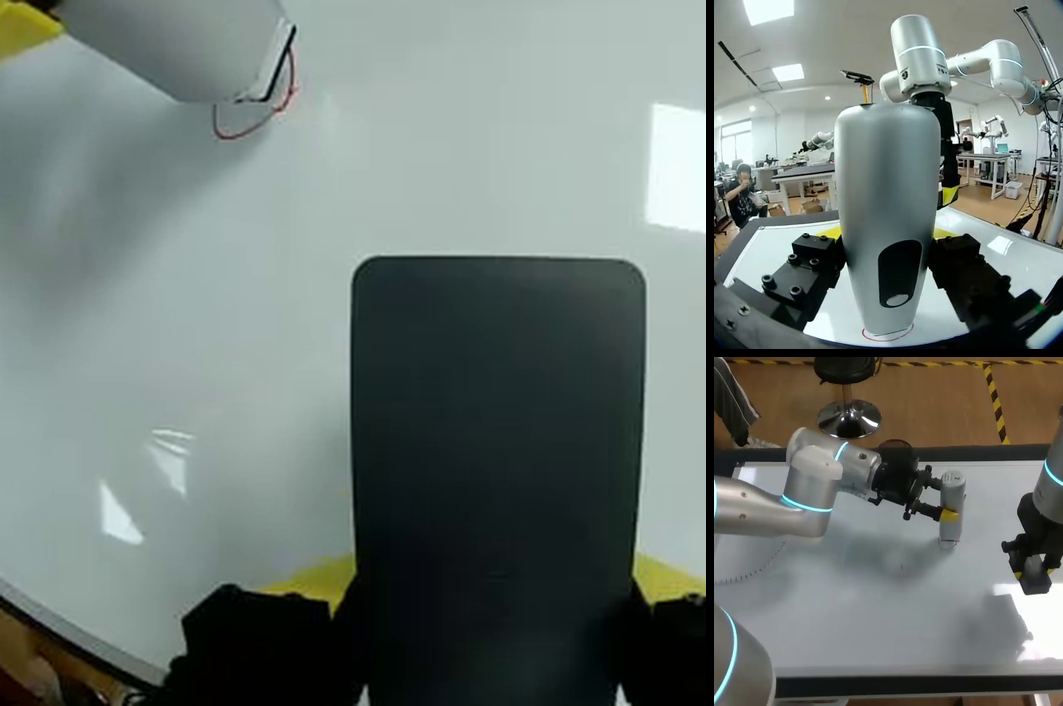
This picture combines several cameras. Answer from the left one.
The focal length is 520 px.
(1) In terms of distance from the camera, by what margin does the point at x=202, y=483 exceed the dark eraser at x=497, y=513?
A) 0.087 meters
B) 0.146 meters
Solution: B
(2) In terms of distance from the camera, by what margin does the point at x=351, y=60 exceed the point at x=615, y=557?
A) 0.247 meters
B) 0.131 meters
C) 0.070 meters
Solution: B
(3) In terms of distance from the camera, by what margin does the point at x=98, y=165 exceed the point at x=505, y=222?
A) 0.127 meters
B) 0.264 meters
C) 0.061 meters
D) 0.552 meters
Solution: C
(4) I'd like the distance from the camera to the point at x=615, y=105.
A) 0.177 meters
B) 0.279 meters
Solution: A
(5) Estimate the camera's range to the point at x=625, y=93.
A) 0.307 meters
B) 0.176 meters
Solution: B
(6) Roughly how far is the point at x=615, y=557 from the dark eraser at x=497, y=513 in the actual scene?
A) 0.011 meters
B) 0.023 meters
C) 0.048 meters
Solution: B
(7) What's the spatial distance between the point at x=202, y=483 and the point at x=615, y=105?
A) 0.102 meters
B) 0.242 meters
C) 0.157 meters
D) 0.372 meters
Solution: B
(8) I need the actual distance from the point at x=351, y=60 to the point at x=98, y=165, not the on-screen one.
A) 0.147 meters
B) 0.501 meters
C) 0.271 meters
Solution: A
